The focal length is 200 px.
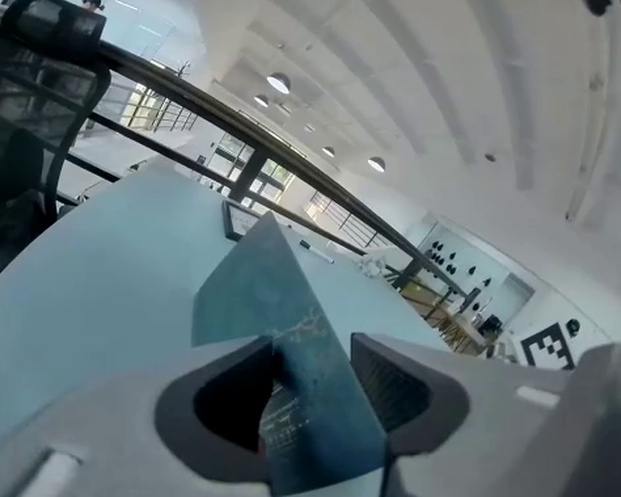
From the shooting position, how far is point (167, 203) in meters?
0.35

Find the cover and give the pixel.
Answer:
(277,303)

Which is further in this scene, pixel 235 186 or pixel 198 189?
pixel 235 186

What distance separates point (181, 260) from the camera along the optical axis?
0.27 meters

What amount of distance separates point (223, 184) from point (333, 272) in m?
0.52

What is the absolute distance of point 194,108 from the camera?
49.9 cm

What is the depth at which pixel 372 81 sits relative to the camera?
3.35 metres

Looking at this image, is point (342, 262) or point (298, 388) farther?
point (342, 262)

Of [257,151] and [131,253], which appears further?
[257,151]

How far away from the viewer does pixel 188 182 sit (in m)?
0.51

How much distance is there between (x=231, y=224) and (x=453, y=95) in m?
4.38

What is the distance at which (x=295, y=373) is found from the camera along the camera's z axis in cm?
10.7

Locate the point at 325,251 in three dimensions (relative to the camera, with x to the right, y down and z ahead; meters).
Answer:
(0.061, 0.011, 0.802)

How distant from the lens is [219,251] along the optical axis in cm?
35.3

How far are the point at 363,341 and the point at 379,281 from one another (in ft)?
3.01

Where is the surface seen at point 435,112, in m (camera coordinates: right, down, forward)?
(2.582, -2.800, 3.139)

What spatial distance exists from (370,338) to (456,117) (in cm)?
481.6

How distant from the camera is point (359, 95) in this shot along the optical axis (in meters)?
3.95
